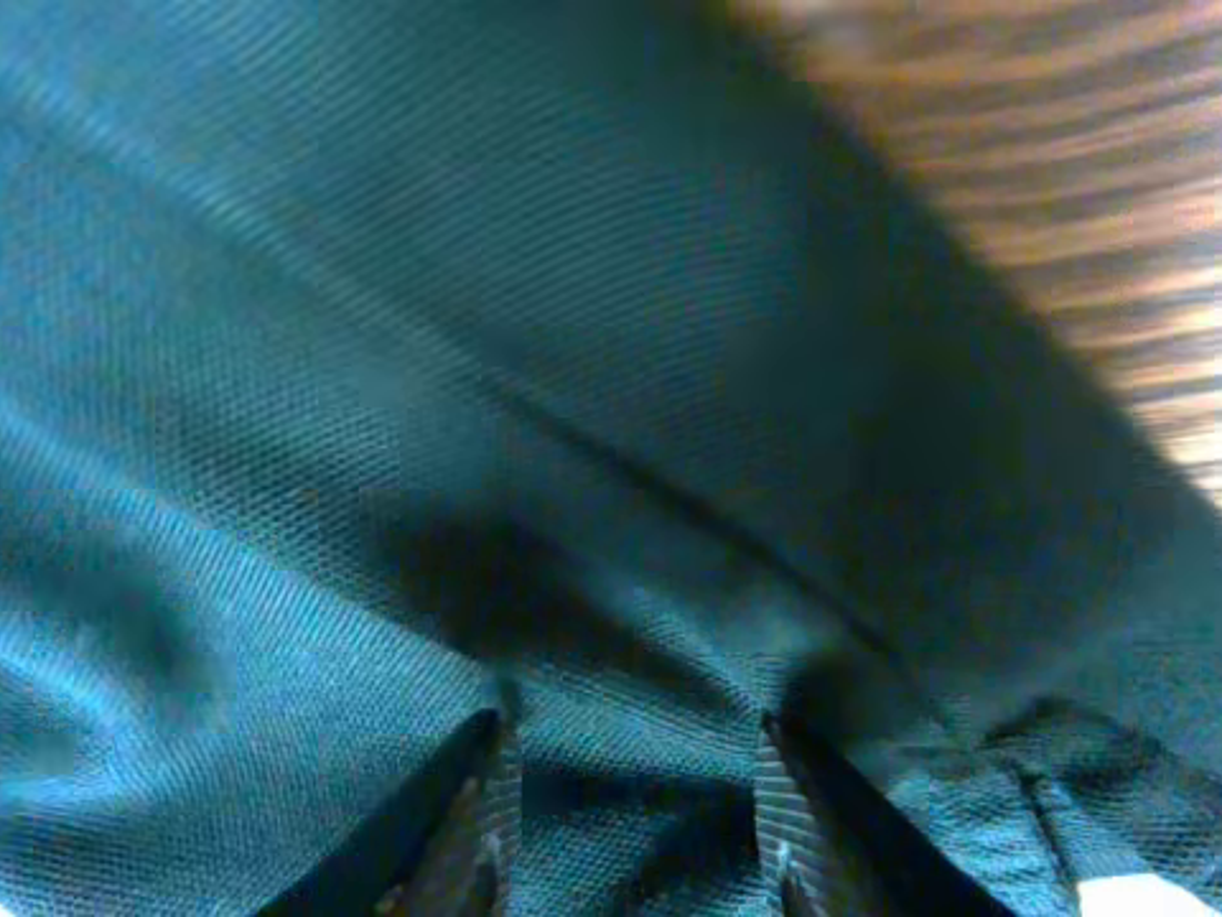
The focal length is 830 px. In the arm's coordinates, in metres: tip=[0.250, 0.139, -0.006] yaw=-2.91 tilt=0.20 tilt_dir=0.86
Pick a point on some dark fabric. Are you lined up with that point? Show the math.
Dark fabric: pixel (426, 365)
Spot straight below the gripper: (641, 727)
Offset right in the image ≈ -0.022 m
Offset up in the image ≈ 0.045 m
Image right, in the arm's axes = (cos(yaw), sin(yaw)) = (cos(-2.91), sin(-2.91)) = (-0.973, -0.230)
Image up, in the arm's axes = (-sin(yaw), cos(yaw)) = (0.230, -0.973)
Move = offset right × image right + offset up × image up = -0.022 × (-0.973, -0.230) + 0.045 × (0.230, -0.973) = (0.032, -0.039) m
Target = tip + move = (0.250, 0.139) + (0.032, -0.039) = (0.282, 0.100) m
Distance to move = √(0.032² + (-0.039)²) = 0.050 m
Lined up (within 0.02 m)? 0.050 ≥ 0.02, so no
